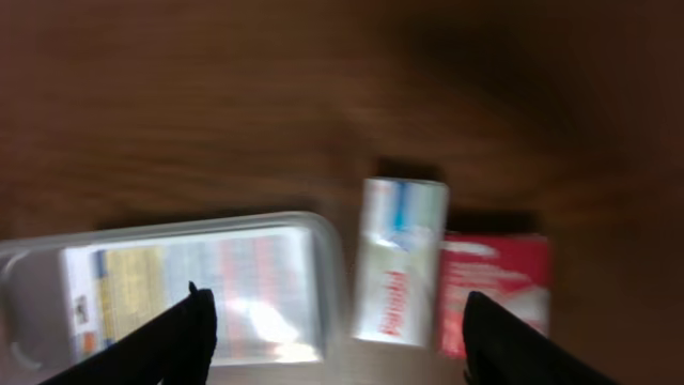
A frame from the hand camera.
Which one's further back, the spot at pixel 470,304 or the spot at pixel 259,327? The spot at pixel 259,327.
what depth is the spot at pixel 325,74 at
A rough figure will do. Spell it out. Two hundred seventy-eight millimetres.
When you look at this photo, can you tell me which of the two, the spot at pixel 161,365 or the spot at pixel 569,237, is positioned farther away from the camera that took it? The spot at pixel 569,237.
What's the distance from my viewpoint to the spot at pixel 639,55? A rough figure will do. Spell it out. Two hundred sixty-one millimetres.
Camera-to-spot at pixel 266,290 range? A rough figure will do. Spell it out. Two hundred eighty-two millimetres.
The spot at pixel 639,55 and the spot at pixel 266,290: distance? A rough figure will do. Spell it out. Three hundred forty-one millimetres.
